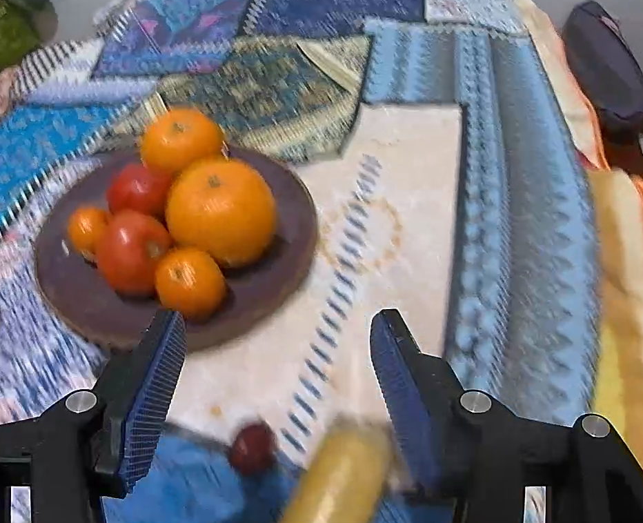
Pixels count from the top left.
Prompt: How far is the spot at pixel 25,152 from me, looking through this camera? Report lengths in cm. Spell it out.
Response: thirty-six centimetres

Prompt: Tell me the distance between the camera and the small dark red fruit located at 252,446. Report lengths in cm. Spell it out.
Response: eighteen centimetres

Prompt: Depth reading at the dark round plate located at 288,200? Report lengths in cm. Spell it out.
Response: twenty-nine centimetres

